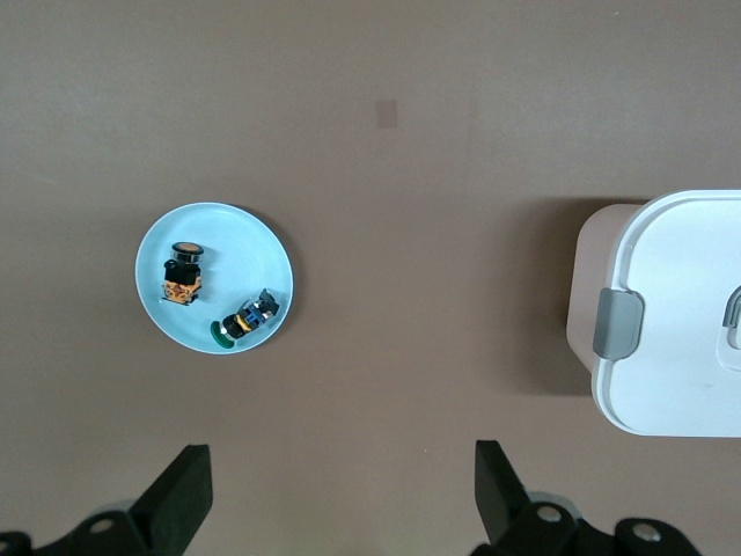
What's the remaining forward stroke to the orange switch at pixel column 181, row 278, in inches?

approx. 13.8 in

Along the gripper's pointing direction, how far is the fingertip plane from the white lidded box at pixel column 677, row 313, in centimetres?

approx. 23.9 cm

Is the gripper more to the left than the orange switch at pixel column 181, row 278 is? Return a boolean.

false

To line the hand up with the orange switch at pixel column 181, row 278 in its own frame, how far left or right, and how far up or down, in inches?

left 8.3 in; up 1.4 in

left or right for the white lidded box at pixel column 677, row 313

right

